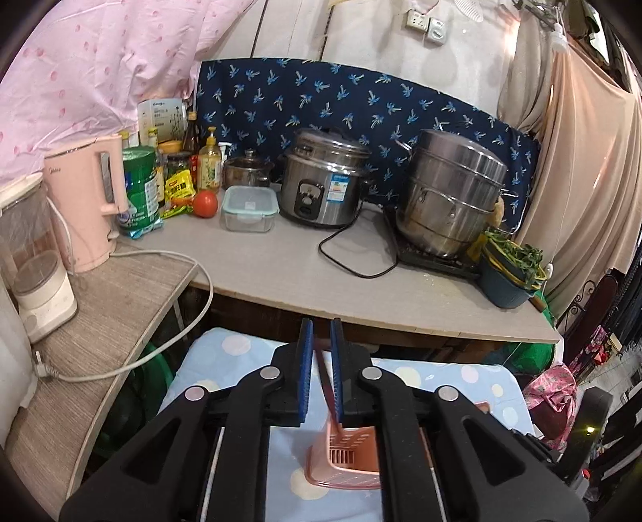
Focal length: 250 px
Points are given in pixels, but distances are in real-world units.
The estimated distance from pixel (517, 168) to pixel (244, 315) is 111.2 cm.
Pixel (476, 78) and pixel (337, 118) sit about 68.4 cm from each other.
The range offset of pixel (244, 315) beyond pixel (398, 313) is 11.3 cm.
Looking through the camera, pixel (476, 78) is about 69.0 cm away.
